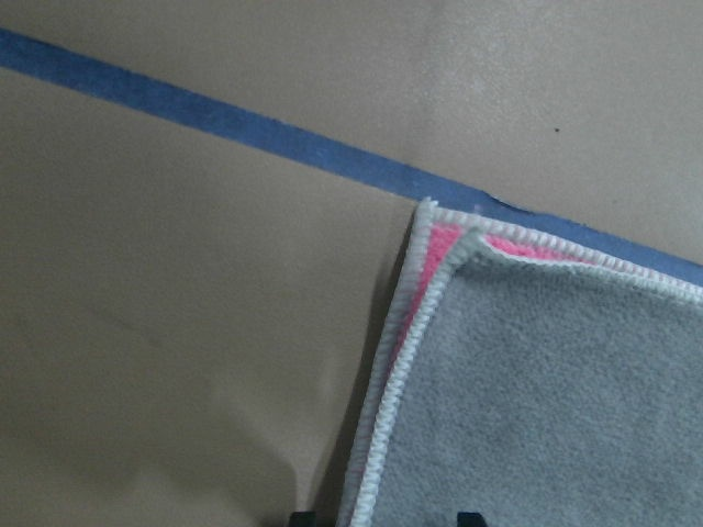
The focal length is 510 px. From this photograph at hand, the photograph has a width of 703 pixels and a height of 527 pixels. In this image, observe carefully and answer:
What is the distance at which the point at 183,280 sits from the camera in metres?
0.151

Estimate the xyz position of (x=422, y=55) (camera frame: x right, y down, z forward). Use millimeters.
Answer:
(23, -68, 165)

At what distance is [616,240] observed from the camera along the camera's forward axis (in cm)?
18.5

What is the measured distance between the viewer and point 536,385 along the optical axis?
176mm

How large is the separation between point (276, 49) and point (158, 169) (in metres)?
0.050

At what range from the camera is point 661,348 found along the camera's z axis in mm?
186

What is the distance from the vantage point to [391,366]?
16.3cm

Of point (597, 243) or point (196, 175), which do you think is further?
point (597, 243)

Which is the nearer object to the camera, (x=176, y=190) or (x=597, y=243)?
(x=176, y=190)

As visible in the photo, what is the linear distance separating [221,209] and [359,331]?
0.057m

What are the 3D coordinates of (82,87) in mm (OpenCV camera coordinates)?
(-75, -50, 142)

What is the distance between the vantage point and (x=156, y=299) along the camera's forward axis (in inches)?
5.87

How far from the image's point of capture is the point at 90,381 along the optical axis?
0.146m

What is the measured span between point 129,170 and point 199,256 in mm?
31

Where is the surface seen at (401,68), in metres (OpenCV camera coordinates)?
(0.016, -0.063, 0.163)

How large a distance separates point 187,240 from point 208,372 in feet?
0.131

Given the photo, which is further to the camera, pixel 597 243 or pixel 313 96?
pixel 597 243

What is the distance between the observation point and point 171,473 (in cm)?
15.2

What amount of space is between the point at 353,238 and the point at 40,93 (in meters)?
0.097

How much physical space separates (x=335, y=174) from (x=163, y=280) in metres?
0.061

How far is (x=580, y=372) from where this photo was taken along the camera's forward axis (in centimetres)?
17.9
